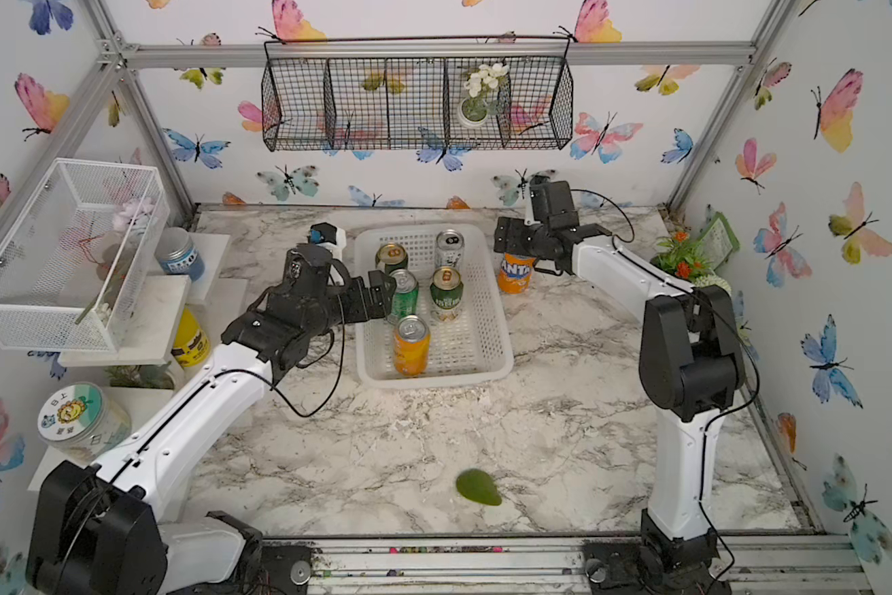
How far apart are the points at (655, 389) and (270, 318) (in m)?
0.457
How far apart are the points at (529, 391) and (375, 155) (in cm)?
60.0
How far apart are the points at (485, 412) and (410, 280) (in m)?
0.271
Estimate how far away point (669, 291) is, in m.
0.595
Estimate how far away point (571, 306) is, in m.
1.069
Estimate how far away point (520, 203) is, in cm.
123.5
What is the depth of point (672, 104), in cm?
103.4
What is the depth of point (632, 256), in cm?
67.3
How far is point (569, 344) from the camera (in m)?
1.000
